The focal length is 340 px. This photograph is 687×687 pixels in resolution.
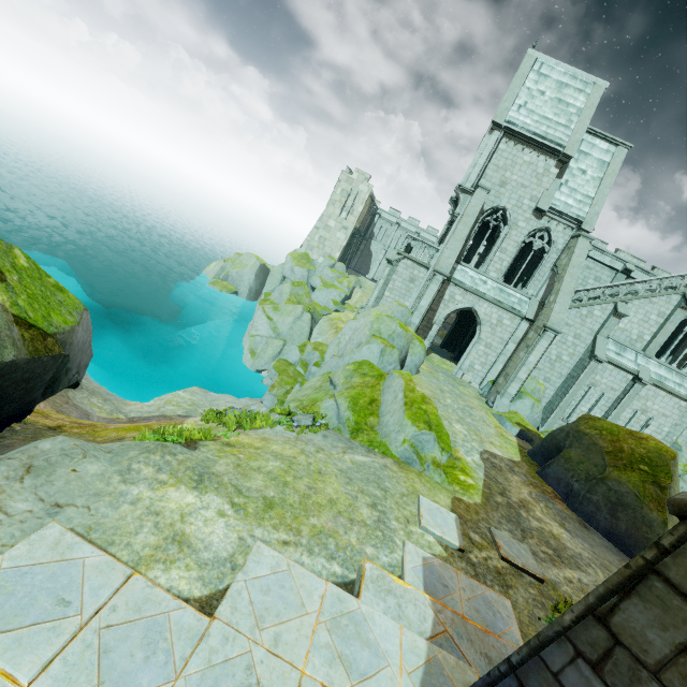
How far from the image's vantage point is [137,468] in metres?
5.35

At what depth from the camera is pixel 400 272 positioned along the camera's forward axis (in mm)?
25344

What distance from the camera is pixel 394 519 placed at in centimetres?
707

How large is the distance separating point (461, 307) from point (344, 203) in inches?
1178

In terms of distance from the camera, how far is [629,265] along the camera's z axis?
24.5 metres

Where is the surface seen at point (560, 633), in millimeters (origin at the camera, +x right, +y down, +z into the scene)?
(1994, 2663, 3150)

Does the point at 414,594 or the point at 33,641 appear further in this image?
the point at 414,594

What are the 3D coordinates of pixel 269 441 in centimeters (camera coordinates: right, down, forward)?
(-174, 233, 815)

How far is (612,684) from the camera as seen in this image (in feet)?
9.37

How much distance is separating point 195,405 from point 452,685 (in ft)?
56.2

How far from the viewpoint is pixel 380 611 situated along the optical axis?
4.81 metres

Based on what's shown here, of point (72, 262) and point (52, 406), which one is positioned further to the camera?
point (72, 262)

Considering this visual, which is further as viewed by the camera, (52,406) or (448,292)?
(448,292)

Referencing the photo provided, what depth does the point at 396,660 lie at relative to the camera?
169 inches

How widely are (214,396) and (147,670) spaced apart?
18.1 metres

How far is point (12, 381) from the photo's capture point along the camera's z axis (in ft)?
16.5

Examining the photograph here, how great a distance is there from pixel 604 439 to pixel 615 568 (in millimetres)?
5338

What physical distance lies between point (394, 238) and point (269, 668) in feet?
199

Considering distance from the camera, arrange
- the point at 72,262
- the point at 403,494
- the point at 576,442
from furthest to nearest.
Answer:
the point at 72,262 → the point at 576,442 → the point at 403,494

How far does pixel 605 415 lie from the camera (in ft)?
77.4

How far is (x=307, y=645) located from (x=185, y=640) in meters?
1.38

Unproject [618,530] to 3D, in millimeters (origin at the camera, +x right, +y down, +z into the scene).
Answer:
(9137, 6216, 11398)

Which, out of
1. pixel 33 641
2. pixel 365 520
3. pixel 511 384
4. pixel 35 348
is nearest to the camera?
pixel 33 641
